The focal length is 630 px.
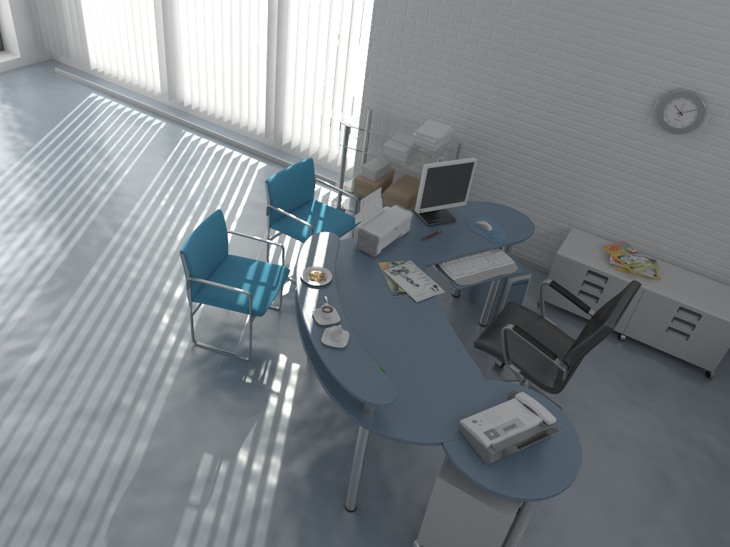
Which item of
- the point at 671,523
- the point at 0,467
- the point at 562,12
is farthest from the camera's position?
the point at 562,12

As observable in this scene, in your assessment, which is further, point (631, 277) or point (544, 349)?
point (631, 277)

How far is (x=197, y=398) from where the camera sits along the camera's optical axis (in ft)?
11.9

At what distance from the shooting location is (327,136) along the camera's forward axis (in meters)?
5.71

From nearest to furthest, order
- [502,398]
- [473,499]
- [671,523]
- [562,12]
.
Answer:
[473,499], [502,398], [671,523], [562,12]

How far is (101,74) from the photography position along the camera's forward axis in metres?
6.93

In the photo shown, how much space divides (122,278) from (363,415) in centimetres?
243

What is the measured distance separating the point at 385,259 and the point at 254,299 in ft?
2.68

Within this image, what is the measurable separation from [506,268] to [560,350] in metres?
0.57

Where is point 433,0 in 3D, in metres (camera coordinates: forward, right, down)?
(4.46, 0.49, -1.93)

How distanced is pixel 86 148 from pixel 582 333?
4586 millimetres

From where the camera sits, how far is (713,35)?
12.2 feet

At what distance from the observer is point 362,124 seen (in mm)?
4818

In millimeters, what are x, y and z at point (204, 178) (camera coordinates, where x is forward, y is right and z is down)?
(5561, -1408, -837)

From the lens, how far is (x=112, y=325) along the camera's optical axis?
4016mm

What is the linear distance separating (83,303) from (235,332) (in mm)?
1020

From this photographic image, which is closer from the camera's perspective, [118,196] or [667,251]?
[667,251]

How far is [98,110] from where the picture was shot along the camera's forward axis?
6.34 m

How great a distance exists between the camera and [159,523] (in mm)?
3021

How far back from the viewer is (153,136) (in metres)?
6.06

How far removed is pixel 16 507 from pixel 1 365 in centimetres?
99

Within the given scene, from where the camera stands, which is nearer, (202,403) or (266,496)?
(266,496)

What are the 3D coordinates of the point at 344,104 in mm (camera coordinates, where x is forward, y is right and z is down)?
(5330, -171, -1427)
